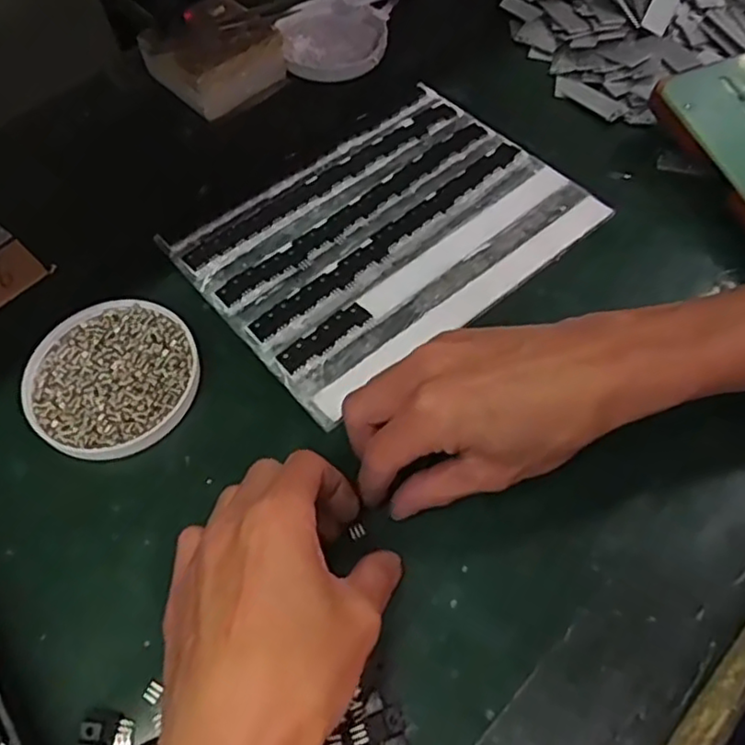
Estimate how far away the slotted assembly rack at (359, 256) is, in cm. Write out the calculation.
Edge pixels: (239, 337), (506, 136)
Actual span ≈ 22.5 cm
Apparent span = √((506 - 239)² + (337 - 136)²) = 334 px
Focal length ≈ 650 px
Depth = focal length × actual span / apparent span = 650 × 22.5 / 334 = 43.8 cm
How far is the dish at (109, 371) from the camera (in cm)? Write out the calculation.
Edge pixels: (20, 381), (199, 381)
Actual span ≈ 10.6 cm
Apparent span = 199 - 20 = 179 px
Depth = focal length × actual span / apparent span = 650 × 10.6 / 179 = 38.5 cm
